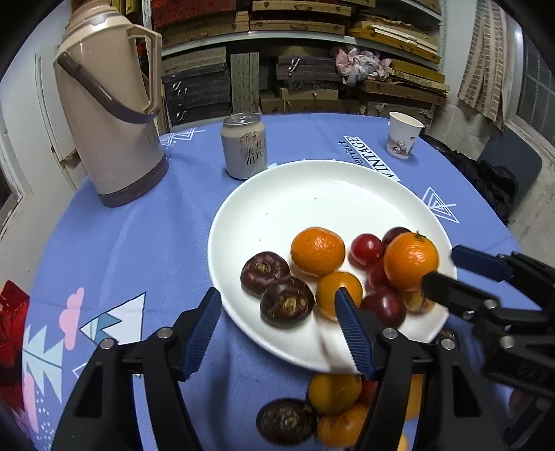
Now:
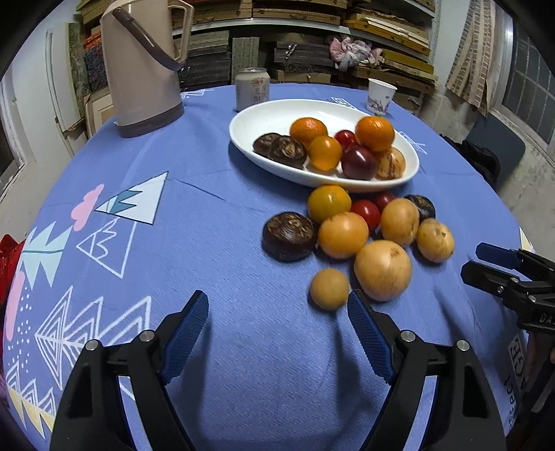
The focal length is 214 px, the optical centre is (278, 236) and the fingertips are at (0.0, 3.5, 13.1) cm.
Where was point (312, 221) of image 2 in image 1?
[312, 411]
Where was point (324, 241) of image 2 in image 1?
[322, 438]
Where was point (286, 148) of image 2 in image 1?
[284, 305]
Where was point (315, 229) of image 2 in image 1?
[314, 424]
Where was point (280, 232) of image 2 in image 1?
[275, 432]
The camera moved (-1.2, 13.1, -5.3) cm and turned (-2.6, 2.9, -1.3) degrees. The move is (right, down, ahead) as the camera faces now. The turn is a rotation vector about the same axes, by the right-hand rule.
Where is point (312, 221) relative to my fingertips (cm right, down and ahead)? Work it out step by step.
Same point in image 1: (312, 411)
Lens distortion: too large to triangulate
Depth ≈ 17.7 cm
Right of the camera = (x − centre x) × depth ÷ focal length = (312 − 278) × 17.7 ÷ 214 = 2.8 cm
Down from the camera = (y − centre y) × depth ÷ focal length = (221 − 236) × 17.7 ÷ 214 = -1.2 cm
From the fingertips = (right, down, depth) − fingertips = (2.8, -1.2, 17.7) − (0.0, 3.5, 13.1) = (2.8, -4.7, 4.6) cm
Would closing now pinch that exact spot? no
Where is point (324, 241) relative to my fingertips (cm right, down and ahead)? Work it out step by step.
Same point in image 1: (322, 438)
Lens distortion: too large to triangulate
Depth ≈ 15.5 cm
Right of the camera = (x − centre x) × depth ÷ focal length = (324 − 278) × 15.5 ÷ 214 = 3.3 cm
Down from the camera = (y − centre y) × depth ÷ focal length = (241 − 236) × 15.5 ÷ 214 = 0.4 cm
From the fingertips = (right, down, depth) − fingertips = (3.3, 0.4, 15.5) − (0.0, 3.5, 13.1) = (3.3, -3.1, 2.4) cm
Would closing now pinch that exact spot? no
